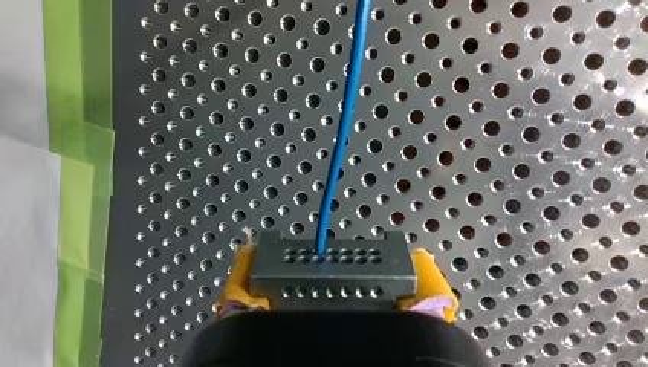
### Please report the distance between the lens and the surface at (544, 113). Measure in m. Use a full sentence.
The range from the camera to the surface at (544, 113) is 0.241 metres.

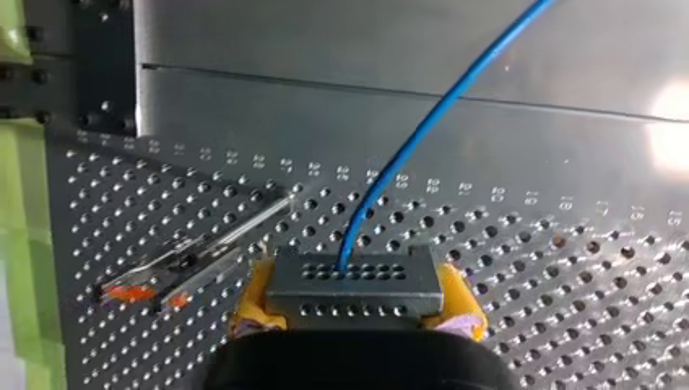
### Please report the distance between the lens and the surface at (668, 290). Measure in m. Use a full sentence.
The range from the camera to the surface at (668, 290) is 0.297 metres.

